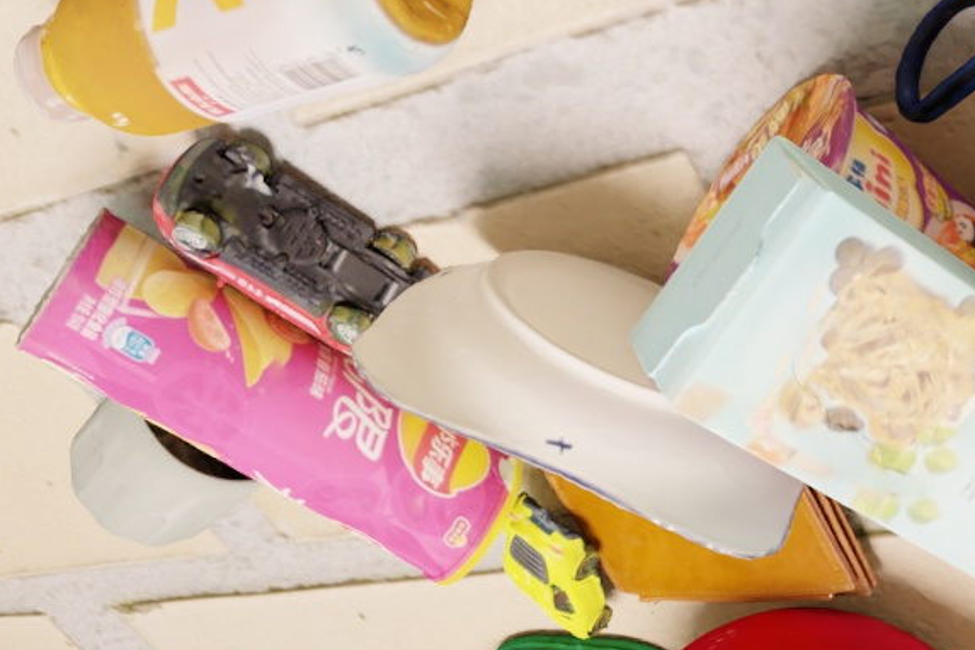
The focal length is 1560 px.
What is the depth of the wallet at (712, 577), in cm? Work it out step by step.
Edges: (545, 474), (876, 583)
True span parallel to the image plane ≈ 15.8 cm
Span in pixels = √((876 − 545)² + (583 − 474)²) = 348 px
Distance = focal length × true span ÷ span in pixels = 1560 × 15.8 ÷ 348 = 70.8 cm
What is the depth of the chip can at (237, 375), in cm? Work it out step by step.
Edges: (57, 275), (496, 538)
True span parallel to the image plane ≈ 22.4 cm
Span in pixels = √((496 − 57)² + (538 − 275)²) = 512 px
Distance = focal length × true span ÷ span in pixels = 1560 × 22.4 ÷ 512 = 68.2 cm
